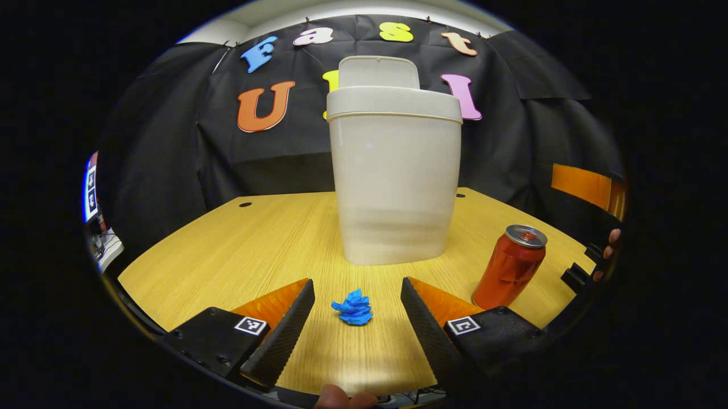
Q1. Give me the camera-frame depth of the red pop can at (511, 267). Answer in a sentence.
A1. Looking through the camera, the red pop can at (511, 267) is about 0.122 metres away.

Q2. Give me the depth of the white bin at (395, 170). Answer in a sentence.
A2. Looking through the camera, the white bin at (395, 170) is about 0.213 metres away.

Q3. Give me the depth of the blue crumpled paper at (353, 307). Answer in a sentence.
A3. Looking through the camera, the blue crumpled paper at (353, 307) is about 0.165 metres away.

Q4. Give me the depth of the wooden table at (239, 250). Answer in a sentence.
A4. Looking through the camera, the wooden table at (239, 250) is about 0.293 metres away.

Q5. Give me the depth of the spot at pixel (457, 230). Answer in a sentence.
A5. Looking through the camera, the spot at pixel (457, 230) is about 0.345 metres away.

